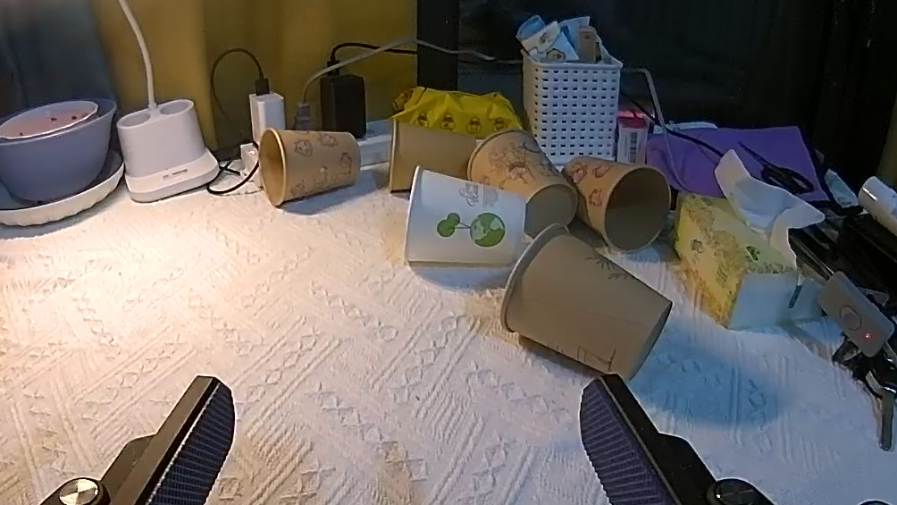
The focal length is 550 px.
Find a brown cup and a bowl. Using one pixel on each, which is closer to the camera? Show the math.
Brown cup: at (572, 298), depth ≈ 28.7 cm
Bowl: at (50, 166), depth ≈ 45.0 cm
Compare the depths: 28.7 < 45.0
Closer: brown cup
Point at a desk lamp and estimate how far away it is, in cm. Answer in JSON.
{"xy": [164, 154], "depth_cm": 54.4}
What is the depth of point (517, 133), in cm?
46.7
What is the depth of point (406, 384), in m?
0.300
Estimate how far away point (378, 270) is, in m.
0.408
